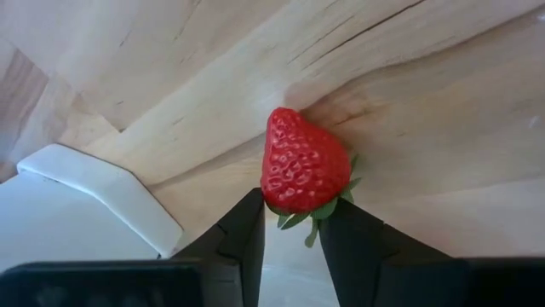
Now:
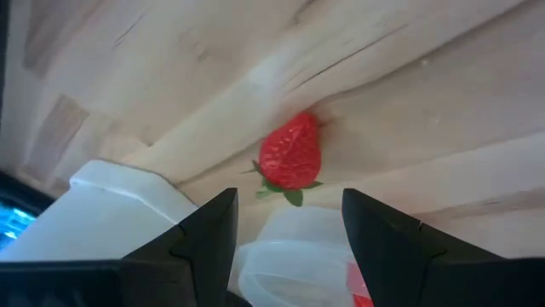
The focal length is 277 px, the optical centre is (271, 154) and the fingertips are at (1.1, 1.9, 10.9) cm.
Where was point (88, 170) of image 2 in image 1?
[42, 156]
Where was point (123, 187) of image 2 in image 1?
[83, 182]
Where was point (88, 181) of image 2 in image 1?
[39, 169]
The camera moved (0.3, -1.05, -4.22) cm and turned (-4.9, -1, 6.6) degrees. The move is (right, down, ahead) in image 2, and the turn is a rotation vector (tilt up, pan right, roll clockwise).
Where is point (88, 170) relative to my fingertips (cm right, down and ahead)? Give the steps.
Same point in image 1: (42, 156)
Lens distortion: small
Corrected for the turn = (42, 156) rotated by (4.9, 1, -6.6) degrees = (51, 158)
Disparity in x = 51 - 88 = -37 px
Pixels from centre = 51 - 271 = -220 px
Depth = (focal length × move right - pixels from centre × move ahead) / disparity = (277 × 0.3 - (-220) × (-4.22)) / (-37) = (83.1 - 928.4) / (-37) = -845.3 / (-37) = 22.8 cm
Right of the camera ≈ -15.3 cm
Down from the camera ≈ 1.4 cm
From the fingertips = (right, down, depth) - fingertips = (-15.3, 1.4, 22.8) - (1.1, 1.9, 10.9) = (-16.4, -0.5, 11.9) cm
Would closing now pinch that exact spot? no
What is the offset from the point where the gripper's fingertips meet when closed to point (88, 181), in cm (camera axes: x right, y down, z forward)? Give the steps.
Same point in image 1: (39, 169)
Lens distortion: small
Corrected for the turn = (39, 169) rotated by (4.9, 1, -6.6) degrees = (50, 171)
Disparity in x = 50 - 88 = -38 px
Pixels from centre = 50 - 271 = -221 px
Depth = (focal length × move right - pixels from centre × move ahead) / disparity = (277 × 0.3 - (-221) × (-4.22)) / (-38) = (83.1 - 932.62) / (-38) = -849.52 / (-38) = 22.4 cm
Right of the camera ≈ -15.0 cm
Down from the camera ≈ 2.2 cm
From the fingertips = (right, down, depth) - fingertips = (-15.0, 2.2, 22.4) - (1.1, 1.9, 10.9) = (-16.1, 0.3, 11.5) cm
Would closing now pinch that exact spot? no
